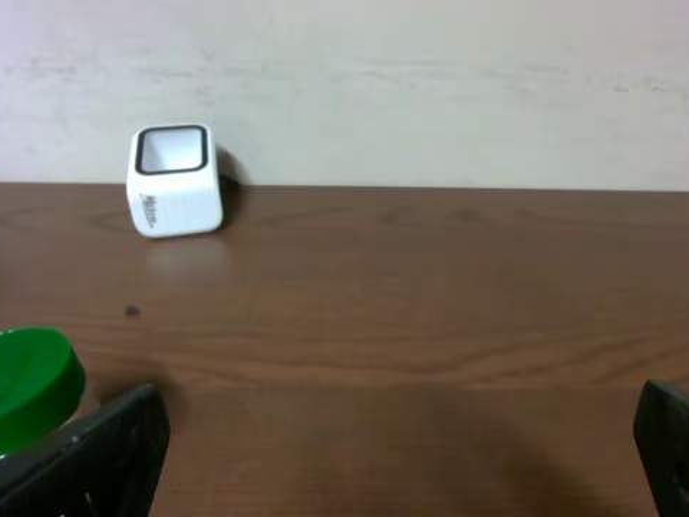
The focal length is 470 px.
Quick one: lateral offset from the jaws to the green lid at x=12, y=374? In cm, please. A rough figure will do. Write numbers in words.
Left eighteen centimetres
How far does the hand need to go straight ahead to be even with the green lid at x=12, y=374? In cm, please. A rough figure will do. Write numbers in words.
Ten centimetres
